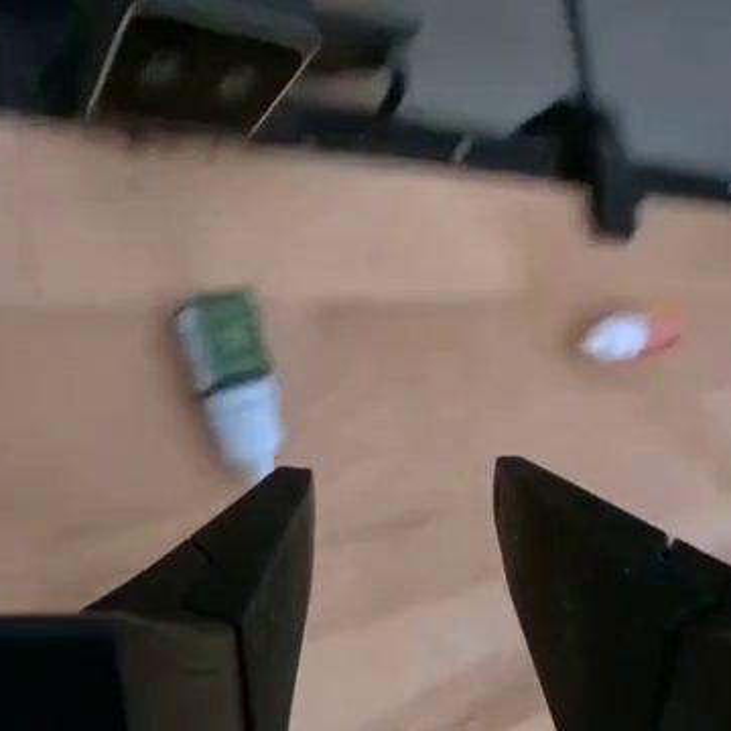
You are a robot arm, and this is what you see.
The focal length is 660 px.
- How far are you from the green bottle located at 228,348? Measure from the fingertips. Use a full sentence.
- The gap from the gripper tips to the green bottle located at 228,348 is around 6.4 cm.
